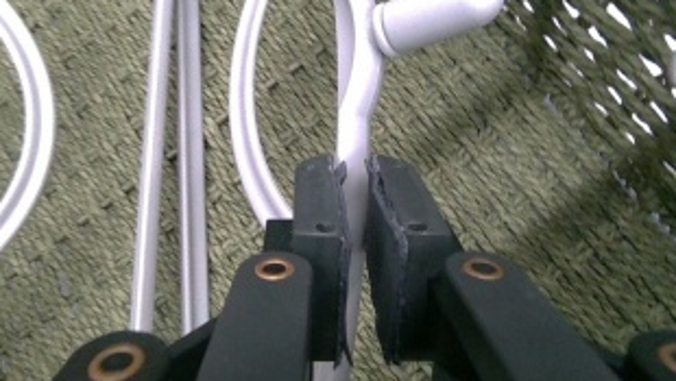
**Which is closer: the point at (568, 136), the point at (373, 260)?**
the point at (373, 260)

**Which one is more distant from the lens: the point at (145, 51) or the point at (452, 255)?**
the point at (145, 51)

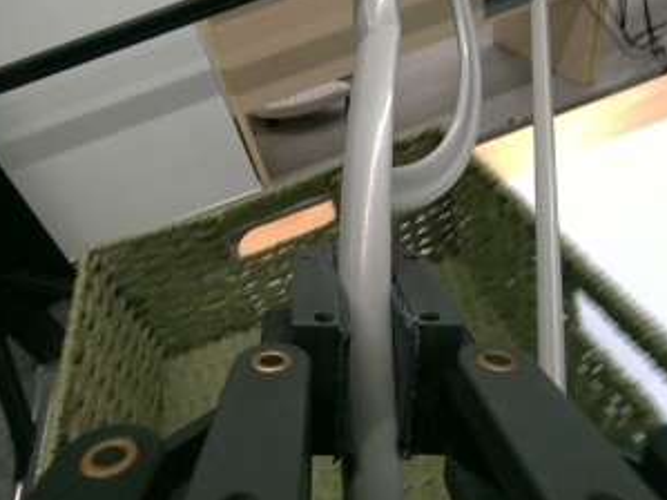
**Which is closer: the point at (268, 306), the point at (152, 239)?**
the point at (152, 239)

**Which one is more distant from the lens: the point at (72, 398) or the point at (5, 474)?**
the point at (5, 474)

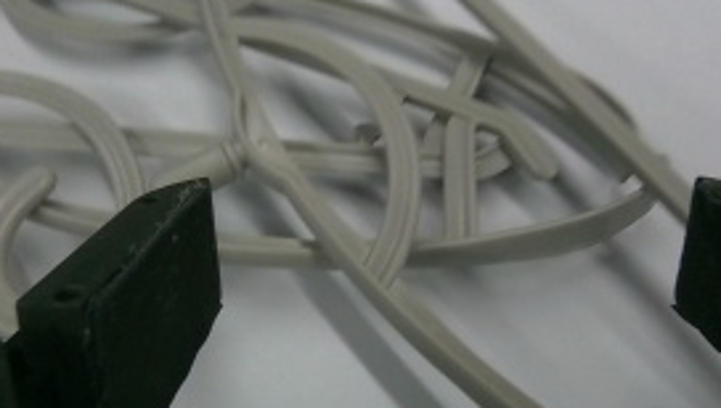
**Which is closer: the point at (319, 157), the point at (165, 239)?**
the point at (165, 239)

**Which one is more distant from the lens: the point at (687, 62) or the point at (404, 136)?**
the point at (687, 62)

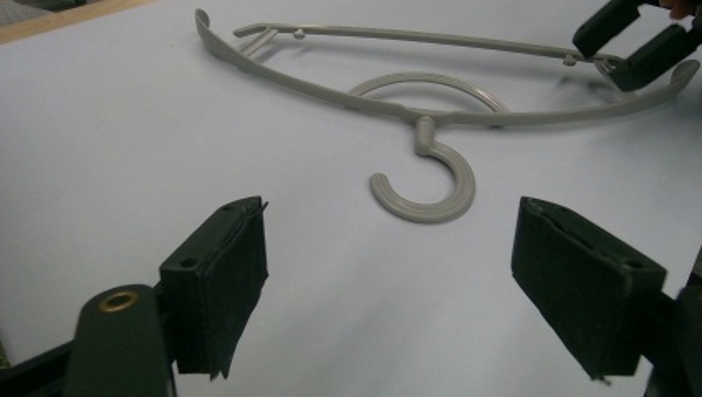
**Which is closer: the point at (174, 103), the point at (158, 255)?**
the point at (158, 255)

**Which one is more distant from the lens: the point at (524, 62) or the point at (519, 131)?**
the point at (524, 62)

